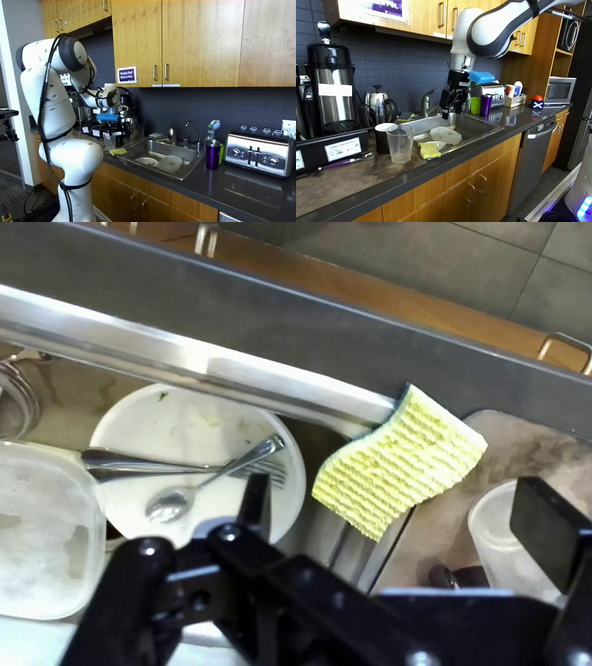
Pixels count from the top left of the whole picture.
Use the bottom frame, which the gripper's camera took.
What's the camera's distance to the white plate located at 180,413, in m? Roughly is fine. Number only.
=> 0.44
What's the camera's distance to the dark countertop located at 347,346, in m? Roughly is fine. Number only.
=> 0.30
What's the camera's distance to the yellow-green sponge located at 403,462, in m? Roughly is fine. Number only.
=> 0.31
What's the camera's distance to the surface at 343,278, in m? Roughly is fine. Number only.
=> 0.89
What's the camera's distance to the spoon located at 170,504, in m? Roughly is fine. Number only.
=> 0.47
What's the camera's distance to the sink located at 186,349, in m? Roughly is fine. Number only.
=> 0.29
